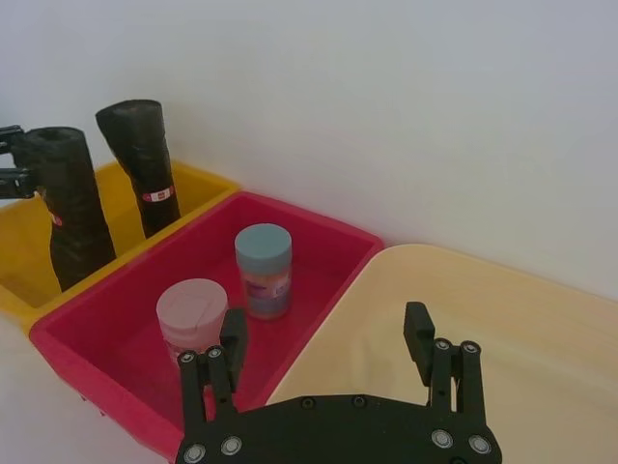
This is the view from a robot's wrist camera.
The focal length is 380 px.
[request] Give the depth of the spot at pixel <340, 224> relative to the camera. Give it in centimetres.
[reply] 37.8 centimetres.
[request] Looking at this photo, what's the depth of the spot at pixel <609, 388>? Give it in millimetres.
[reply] It's roughly 277 millimetres from the lens.
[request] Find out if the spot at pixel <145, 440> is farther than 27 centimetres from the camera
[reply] No
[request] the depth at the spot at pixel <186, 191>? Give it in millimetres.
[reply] I'd estimate 467 millimetres.
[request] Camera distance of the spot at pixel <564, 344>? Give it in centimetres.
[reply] That's 29.3 centimetres.
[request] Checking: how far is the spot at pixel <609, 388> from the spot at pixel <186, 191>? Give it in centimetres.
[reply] About 44.7 centimetres apart.
